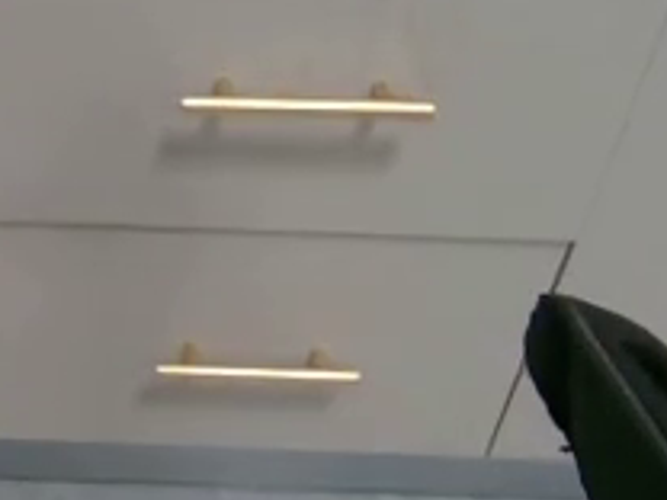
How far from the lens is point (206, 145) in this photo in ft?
2.330

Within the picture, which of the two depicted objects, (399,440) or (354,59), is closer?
(354,59)

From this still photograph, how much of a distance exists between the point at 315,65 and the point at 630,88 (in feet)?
0.657

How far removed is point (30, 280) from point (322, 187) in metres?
0.221

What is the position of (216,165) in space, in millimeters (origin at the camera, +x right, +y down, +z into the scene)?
(-81, -57, 721)

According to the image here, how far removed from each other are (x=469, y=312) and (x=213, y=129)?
0.261 m

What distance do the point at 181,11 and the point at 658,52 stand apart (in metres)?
0.297

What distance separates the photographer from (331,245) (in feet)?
2.558

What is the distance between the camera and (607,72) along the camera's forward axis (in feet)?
2.396

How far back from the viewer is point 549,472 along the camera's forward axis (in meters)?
0.998

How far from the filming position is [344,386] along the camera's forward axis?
0.877 meters

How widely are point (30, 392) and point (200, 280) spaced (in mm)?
179

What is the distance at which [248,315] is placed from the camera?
2.651ft

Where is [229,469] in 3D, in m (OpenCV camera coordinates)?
(-0.095, 0.199, 0.949)

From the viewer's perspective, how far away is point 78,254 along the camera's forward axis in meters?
0.747

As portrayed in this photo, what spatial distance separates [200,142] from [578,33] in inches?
9.38

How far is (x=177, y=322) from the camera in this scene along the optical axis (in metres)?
0.802

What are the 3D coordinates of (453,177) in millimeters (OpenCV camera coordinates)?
(75, -47, 762)

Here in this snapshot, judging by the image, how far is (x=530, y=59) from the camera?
2.346 feet
